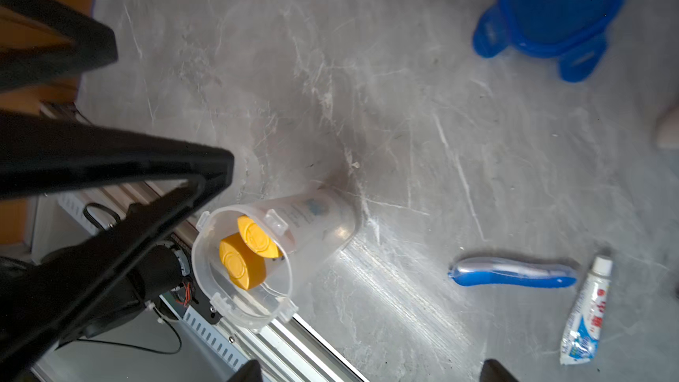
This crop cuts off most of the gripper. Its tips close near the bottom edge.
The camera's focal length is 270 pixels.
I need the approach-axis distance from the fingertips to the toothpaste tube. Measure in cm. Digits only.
11.6
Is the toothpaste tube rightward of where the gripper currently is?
Yep
